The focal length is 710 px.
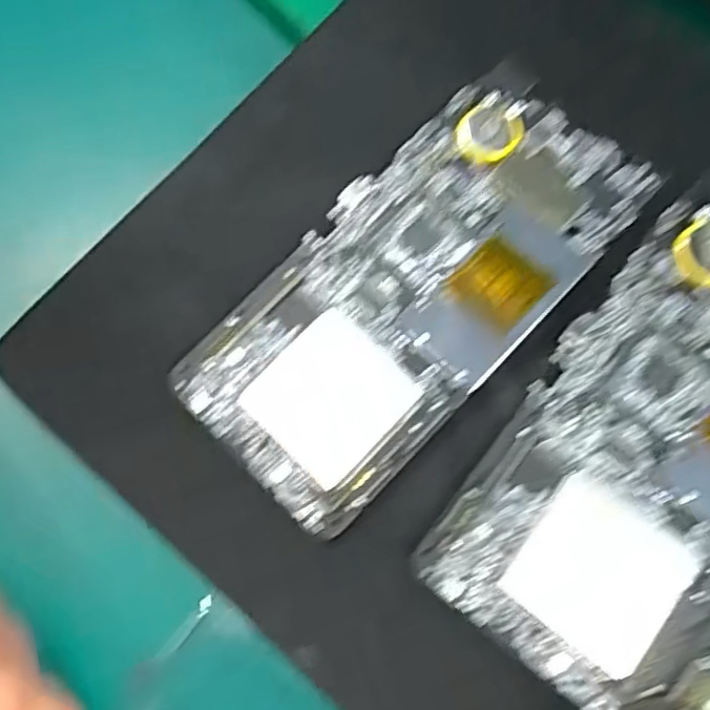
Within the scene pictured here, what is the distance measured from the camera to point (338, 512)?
0.209 m

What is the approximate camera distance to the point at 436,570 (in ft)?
0.665

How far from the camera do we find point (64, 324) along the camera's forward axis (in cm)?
23.9

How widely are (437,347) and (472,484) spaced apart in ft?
0.138

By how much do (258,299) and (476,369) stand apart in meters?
0.071

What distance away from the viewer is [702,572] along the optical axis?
0.196 m

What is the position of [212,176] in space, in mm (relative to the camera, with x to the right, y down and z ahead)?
(-49, -61, 245)

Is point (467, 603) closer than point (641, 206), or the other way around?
point (467, 603)

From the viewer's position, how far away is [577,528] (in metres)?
0.202

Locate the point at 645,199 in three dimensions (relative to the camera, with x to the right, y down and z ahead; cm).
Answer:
(9.2, -4.9, 22.5)

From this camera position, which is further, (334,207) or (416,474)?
(334,207)

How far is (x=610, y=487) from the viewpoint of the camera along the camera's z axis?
0.204 metres

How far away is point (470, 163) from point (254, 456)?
117mm

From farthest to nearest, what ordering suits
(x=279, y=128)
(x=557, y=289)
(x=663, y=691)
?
(x=279, y=128)
(x=557, y=289)
(x=663, y=691)

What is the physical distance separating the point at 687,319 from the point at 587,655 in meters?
0.101

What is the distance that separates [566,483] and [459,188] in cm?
9.9

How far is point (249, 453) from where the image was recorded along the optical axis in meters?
0.216

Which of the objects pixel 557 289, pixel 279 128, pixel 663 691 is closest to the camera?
pixel 663 691

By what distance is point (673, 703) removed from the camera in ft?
0.619

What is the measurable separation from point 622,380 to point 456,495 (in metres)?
0.060

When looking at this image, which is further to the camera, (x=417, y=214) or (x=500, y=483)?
(x=417, y=214)

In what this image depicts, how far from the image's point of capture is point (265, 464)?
0.703 ft

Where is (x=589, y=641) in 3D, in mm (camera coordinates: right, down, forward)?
(64, 78, 194)
